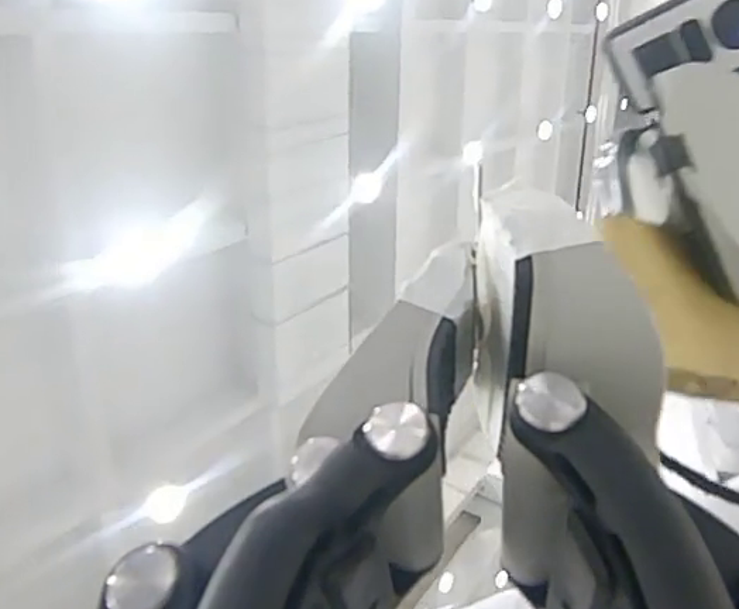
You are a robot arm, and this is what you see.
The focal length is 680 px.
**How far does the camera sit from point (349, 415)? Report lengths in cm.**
9.3 centimetres.

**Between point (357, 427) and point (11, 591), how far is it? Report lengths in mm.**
4441 millimetres.

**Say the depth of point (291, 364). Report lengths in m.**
4.666 metres.

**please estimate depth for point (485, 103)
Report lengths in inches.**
231.1 inches.

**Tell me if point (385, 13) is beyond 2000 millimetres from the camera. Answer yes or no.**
Yes.

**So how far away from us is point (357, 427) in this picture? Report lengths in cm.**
9.1 centimetres.

